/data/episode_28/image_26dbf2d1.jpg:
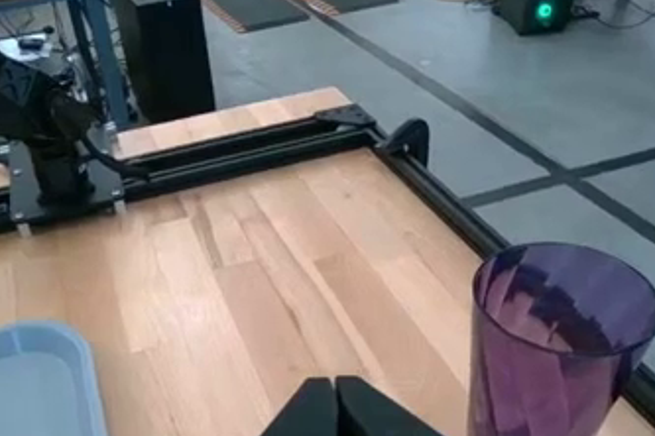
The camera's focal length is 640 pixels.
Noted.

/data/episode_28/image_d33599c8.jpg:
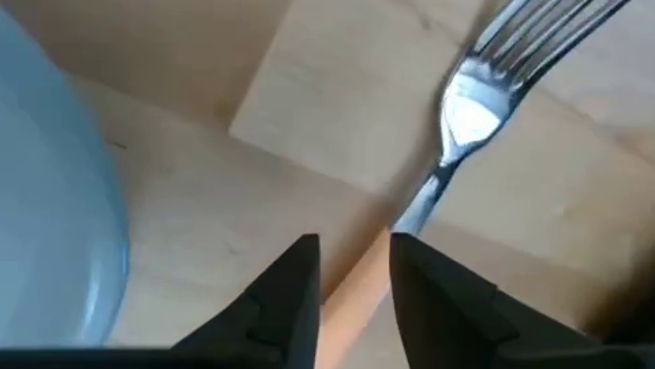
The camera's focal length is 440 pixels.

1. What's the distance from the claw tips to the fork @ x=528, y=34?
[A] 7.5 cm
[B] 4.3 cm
A
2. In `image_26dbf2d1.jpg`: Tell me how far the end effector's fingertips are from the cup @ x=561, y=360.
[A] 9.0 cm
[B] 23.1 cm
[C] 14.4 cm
B
